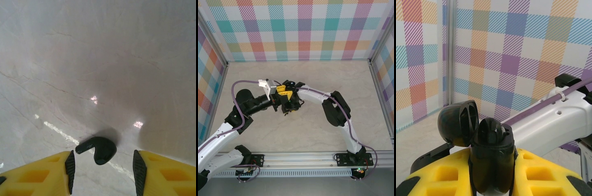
The remaining forward travel before the fingers are even with the short stem at pixel (98, 149) is 0.008 m.
The side offset from the fingertips to the short stem at pixel (98, 149) works out to 0.003 m to the left.
